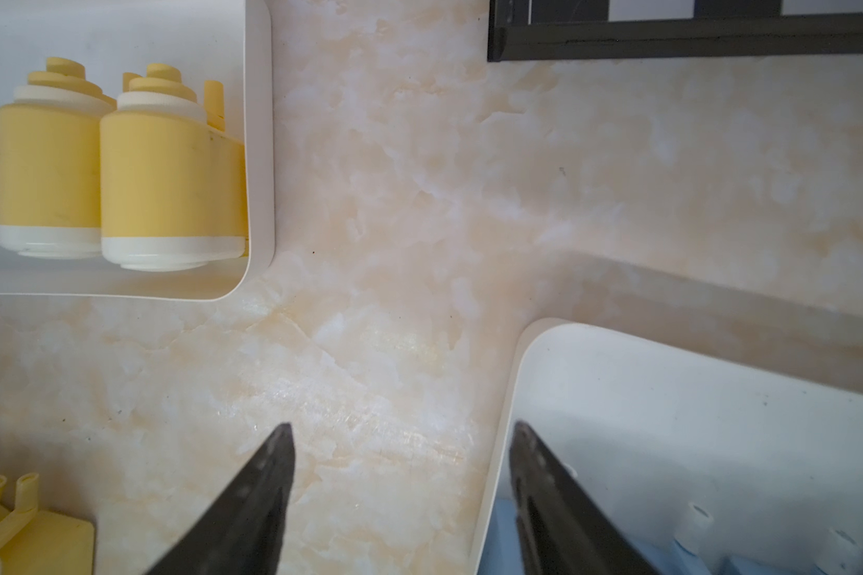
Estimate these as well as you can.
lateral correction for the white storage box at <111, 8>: 201 mm to the left.
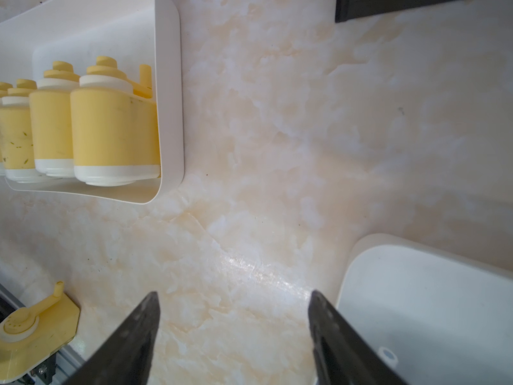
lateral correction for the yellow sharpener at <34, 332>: 248 mm to the left.
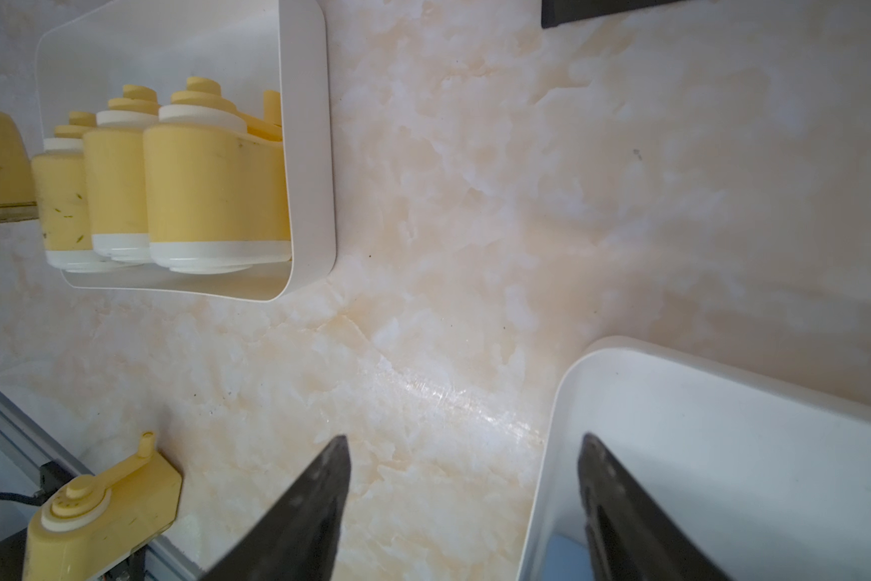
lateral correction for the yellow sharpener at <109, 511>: 278 mm to the left.
